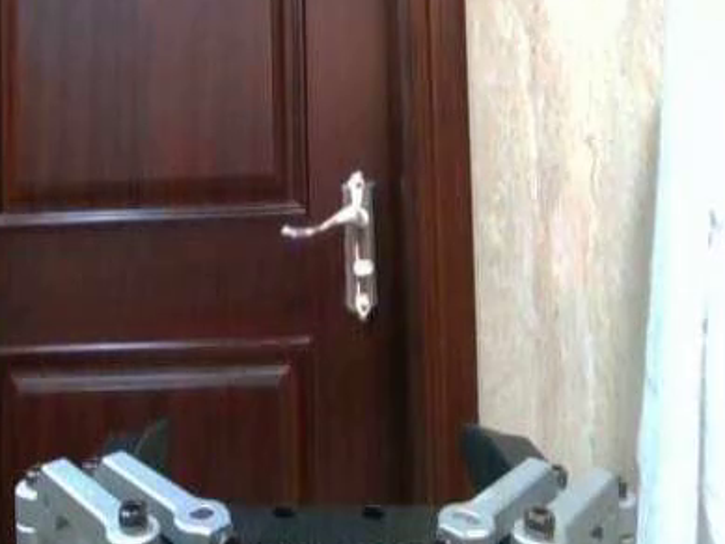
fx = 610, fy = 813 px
Question: Say how far the point at (327,202) is from the point at (79,272). Answer in centimetres. Answer in JSON.
Answer: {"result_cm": 34.6}

Question: Say how far the point at (161,60) is from the point at (142,356). Answer in centimetres. Answer in JSON.
Answer: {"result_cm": 30.7}

Question: Say how far the point at (60,300) is from the point at (522,198). Answer in centimetres. Answer in JSON.
Answer: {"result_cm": 60.7}

Question: Give me the depth of the point at (79,272). Answer in centimetres. Answer in JSON.
Answer: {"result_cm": 79.0}

Question: How far into the scene is the point at (161,60), counting from the camera? Answer in centimetres. Answer in JSON.
Answer: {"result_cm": 80.6}

Question: Could you estimate how far the point at (295,202) is from the camera? Answer in centimetres. Answer in JSON.
Answer: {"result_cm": 82.2}

Question: What is the distance between the camera and the point at (60,300)? Answer in centimetres. Answer in JSON.
Answer: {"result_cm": 78.7}

